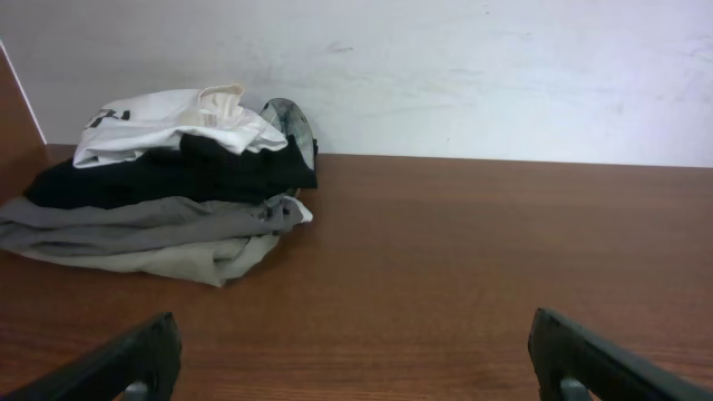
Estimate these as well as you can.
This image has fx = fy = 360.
How far away from the viewer does the wall at x=501, y=77 sit (centimetres)? Tell me briefly.
Close to 55.5 centimetres.

Which has more distance from the camera: point x=373, y=148 or point x=78, y=286? Answer in a sentence.
It would be point x=373, y=148.

Which is more close to camera, point x=390, y=70 or point x=301, y=280? Answer in a sentence.
It looks like point x=301, y=280 is nearer.

Let me check the distance from point x=427, y=221 to the wall at x=501, y=77. [centimetres] Tell me briefly.
27.5 centimetres or so.

